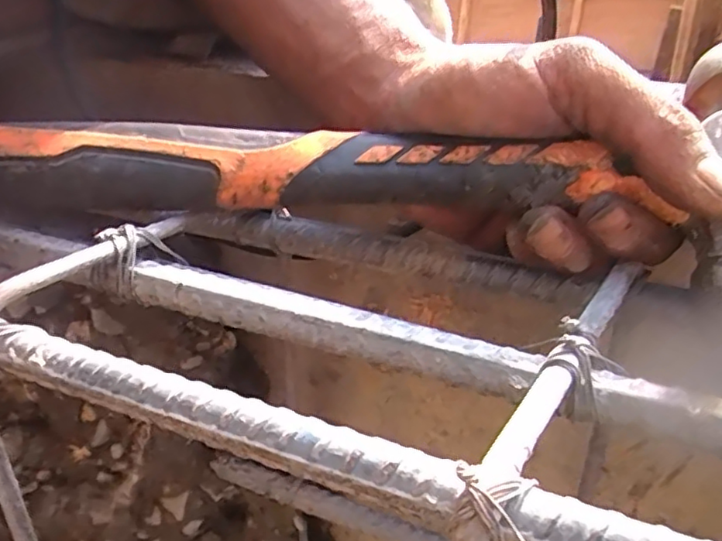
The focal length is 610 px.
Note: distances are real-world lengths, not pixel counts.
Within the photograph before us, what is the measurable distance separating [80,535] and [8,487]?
0.21 m

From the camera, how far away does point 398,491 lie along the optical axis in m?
0.13

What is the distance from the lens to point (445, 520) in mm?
127

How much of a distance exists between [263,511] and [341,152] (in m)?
0.24

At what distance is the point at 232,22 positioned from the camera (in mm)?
277

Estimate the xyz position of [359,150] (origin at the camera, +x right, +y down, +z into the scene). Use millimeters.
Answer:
(0, -43, 218)

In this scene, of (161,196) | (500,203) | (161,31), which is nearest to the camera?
(500,203)

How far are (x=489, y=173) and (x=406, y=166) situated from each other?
0.03 metres

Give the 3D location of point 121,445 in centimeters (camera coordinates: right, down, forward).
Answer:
(-14.2, 10.4, 35.5)

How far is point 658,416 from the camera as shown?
0.15 meters

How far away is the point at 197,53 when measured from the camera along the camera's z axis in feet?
1.10

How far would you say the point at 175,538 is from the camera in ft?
1.21

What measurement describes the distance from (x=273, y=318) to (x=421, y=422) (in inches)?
7.34

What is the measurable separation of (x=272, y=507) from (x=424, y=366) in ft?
0.74

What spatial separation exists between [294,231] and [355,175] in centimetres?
5.9

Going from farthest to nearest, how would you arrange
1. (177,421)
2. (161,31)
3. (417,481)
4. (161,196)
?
(161,31) > (161,196) > (177,421) > (417,481)

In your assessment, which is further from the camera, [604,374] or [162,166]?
[162,166]

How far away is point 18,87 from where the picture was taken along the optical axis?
0.36m

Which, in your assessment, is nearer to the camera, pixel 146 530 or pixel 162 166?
pixel 162 166

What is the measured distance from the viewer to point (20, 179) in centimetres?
23.5

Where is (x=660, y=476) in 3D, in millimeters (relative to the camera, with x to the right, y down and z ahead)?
(150, 103, 300)

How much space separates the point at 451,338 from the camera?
0.17m

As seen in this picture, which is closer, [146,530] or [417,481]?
[417,481]
